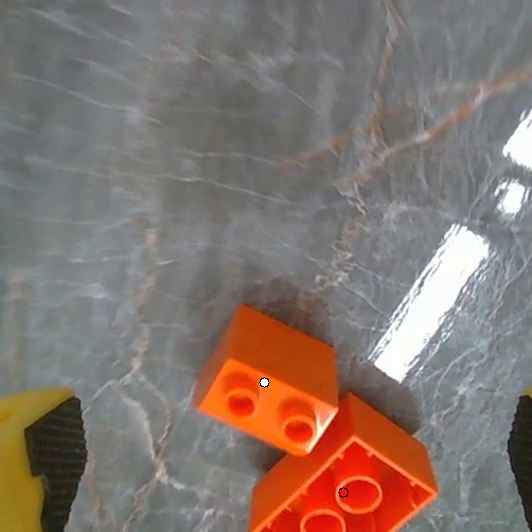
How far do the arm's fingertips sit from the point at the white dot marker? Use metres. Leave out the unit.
0.05
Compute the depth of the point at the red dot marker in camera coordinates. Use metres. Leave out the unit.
0.16
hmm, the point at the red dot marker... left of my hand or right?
right
